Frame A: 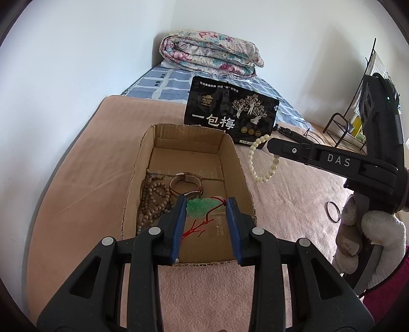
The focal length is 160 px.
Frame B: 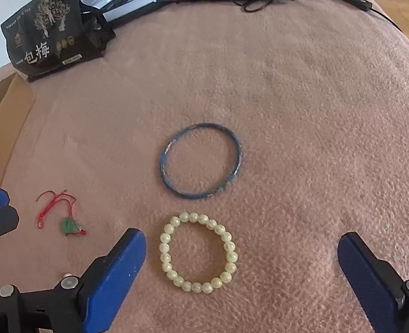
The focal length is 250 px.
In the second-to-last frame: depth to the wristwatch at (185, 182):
29 centimeters
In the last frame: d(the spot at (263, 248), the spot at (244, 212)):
3 centimeters
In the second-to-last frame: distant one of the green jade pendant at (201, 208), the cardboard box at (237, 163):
The cardboard box
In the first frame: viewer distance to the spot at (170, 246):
7 centimeters
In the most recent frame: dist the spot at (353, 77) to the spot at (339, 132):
8 centimeters
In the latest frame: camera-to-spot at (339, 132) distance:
19 centimeters
